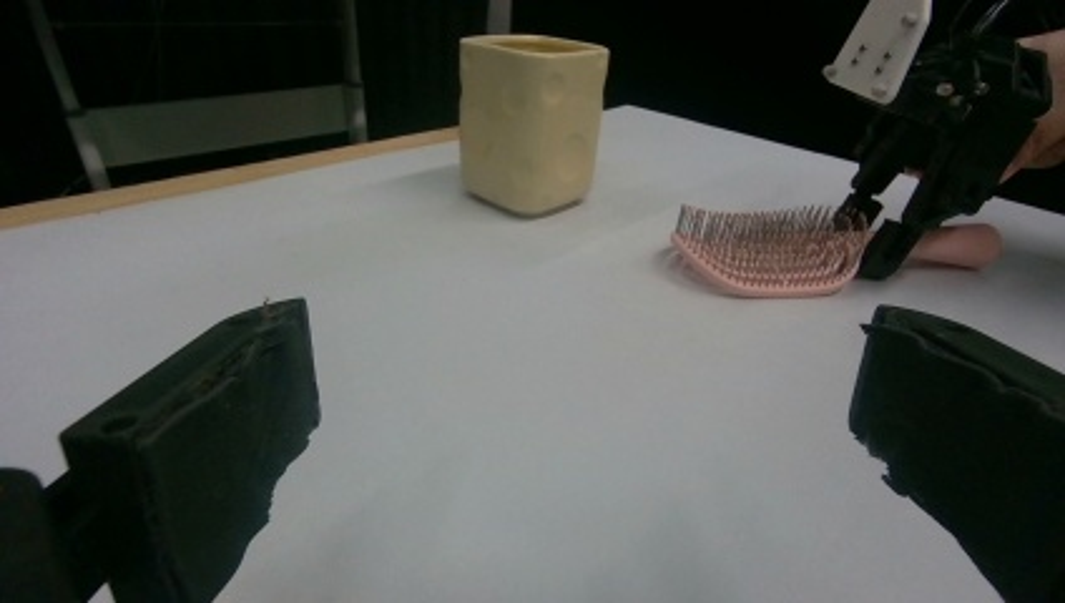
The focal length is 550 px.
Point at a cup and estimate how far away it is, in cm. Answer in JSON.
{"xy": [533, 76], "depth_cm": 33.5}
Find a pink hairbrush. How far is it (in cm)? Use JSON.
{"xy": [782, 252], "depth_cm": 34.3}
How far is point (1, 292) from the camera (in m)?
0.269
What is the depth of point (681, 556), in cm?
17.5
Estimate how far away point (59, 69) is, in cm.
126.3
